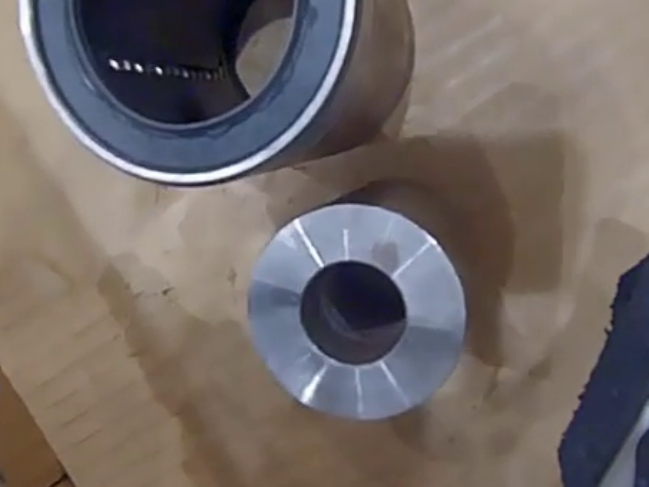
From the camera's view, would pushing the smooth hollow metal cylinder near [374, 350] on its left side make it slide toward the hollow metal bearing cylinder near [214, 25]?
no
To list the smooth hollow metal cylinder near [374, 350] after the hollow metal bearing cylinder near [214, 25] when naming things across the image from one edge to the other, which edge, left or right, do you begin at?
left
